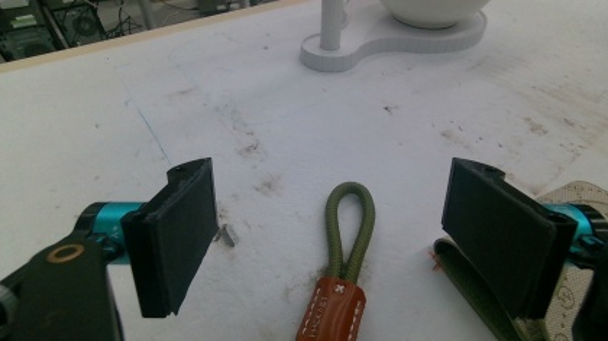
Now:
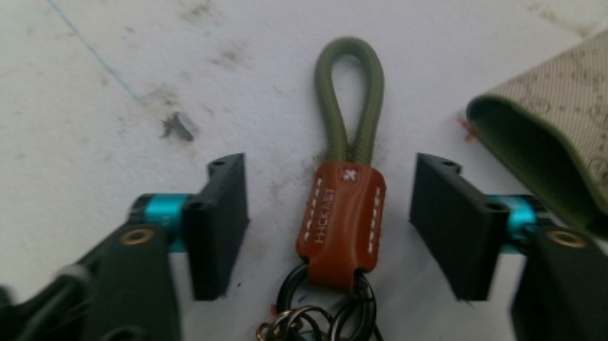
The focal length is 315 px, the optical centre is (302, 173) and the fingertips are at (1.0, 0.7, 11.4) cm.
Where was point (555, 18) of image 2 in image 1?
[513, 178]
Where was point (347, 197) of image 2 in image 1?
[335, 305]
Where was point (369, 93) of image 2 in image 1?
[363, 223]
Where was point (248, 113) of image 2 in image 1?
[275, 230]
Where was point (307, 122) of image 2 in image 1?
[316, 242]
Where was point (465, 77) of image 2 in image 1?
[438, 218]
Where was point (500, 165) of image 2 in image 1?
[458, 293]
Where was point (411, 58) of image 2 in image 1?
[399, 199]
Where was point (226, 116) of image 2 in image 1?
[259, 231]
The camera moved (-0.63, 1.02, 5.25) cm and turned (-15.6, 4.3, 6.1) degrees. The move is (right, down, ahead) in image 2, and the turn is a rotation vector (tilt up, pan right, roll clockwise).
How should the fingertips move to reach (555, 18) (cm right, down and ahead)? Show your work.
Match in image 1: (513, 178)
Lens distortion: small
With the camera's turn undone = (513, 178) rotated by (15.6, -4.3, -6.1) degrees = (483, 71)
Disparity in x = 483 - 555 = -72 px
Pixels from centre = 483 - 302 = 181 px
Depth = (focal length * move right - pixels from centre * move ahead) / disparity = (315 * (-0.63) - 181 * 5.25) / (-72) = (-198.45 - 950.25) / (-72) = -1148.7 / (-72) = 16.0 cm
Right of the camera = (x - centre x) * depth / focal length = (555 - 302) * 16.0 / 315 = 12.9 cm
Down from the camera = (y - centre y) * depth / focal length = (18 - 173) * 16.0 / 315 = -7.9 cm
Offset = (right, down, depth) - fingertips = (12.9, -7.9, 16.0) - (1.0, 0.7, 11.4) = (11.9, -8.6, 4.6) cm
Between the fingers? no
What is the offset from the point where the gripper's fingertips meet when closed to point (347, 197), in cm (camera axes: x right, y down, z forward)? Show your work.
Match in image 1: (335, 305)
Lens distortion: small
With the camera's turn undone = (335, 305) rotated by (15.6, -4.3, -6.1) degrees = (318, 209)
Disparity in x = 318 - 347 = -29 px
Pixels from centre = 318 - 302 = 16 px
Depth = (focal length * move right - pixels from centre * move ahead) / disparity = (315 * (-0.63) - 16 * 5.25) / (-29) = (-198.45 - 84) / (-29) = -282.45 / (-29) = 9.7 cm
Right of the camera = (x - centre x) * depth / focal length = (347 - 302) * 9.7 / 315 = 1.4 cm
Down from the camera = (y - centre y) * depth / focal length = (197 - 173) * 9.7 / 315 = 0.7 cm
Offset = (right, down, depth) - fingertips = (1.4, 0.7, 9.7) - (1.0, 0.7, 11.4) = (0.4, 0.0, -1.7) cm
Between the fingers? yes
